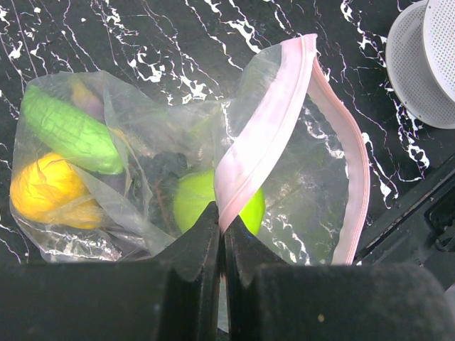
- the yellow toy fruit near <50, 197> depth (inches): 10.7
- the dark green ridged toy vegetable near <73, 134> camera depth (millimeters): 271
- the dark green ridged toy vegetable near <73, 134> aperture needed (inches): 1.7
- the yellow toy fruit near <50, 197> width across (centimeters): 6.1
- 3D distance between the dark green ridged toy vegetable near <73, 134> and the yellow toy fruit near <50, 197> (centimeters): 6.0
